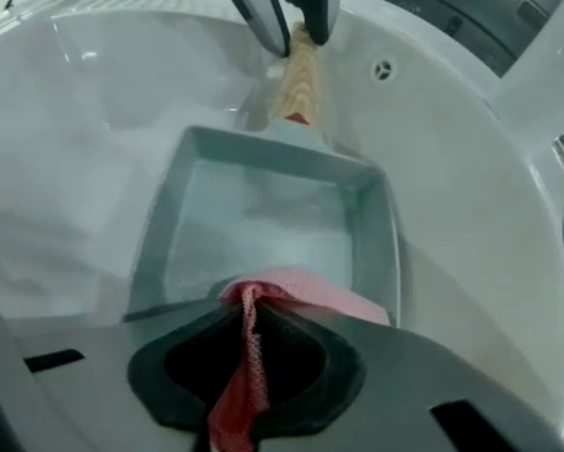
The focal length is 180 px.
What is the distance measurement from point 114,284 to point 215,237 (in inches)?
3.31

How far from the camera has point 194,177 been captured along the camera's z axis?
127 millimetres

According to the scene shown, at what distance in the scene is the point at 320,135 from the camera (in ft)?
0.43

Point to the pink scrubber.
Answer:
[311, 290]

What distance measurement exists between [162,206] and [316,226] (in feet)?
0.37

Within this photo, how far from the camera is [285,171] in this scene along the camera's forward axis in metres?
0.15

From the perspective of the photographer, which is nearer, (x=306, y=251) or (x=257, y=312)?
(x=257, y=312)

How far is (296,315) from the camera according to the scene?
0.289 ft

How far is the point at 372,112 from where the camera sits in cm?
13.8

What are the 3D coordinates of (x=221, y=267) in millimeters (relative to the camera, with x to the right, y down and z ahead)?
(-40, 28, 119)

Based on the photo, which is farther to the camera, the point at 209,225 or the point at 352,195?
the point at 352,195

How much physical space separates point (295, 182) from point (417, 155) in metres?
0.10

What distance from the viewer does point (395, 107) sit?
0.12 m

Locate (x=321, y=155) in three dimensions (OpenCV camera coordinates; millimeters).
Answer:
(30, -51, 131)

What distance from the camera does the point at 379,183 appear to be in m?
0.15

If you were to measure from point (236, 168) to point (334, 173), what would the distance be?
81 mm

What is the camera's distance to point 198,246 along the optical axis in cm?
11.7
